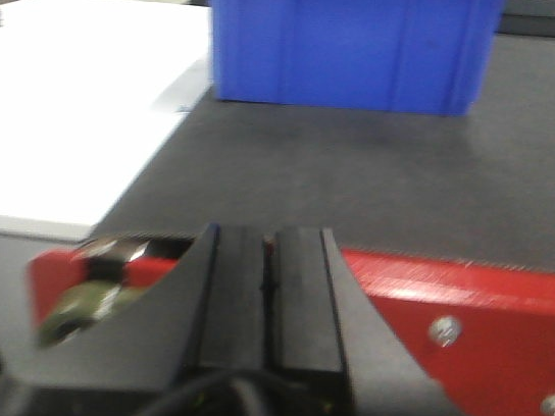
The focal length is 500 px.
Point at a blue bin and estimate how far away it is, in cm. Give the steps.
Pixel: (322, 24)
Endpoints: (212, 16), (492, 36)
Size in pixels = √((492 - 212)² + (36 - 16)²) = 281 px
Real size ≈ 32.0 cm
Depth = focal length × real size / size in pixels = 500 × 32.0 / 281 = 56.9 cm
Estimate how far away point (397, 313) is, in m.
0.303
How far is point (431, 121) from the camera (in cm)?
60.0
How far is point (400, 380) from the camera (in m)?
0.068
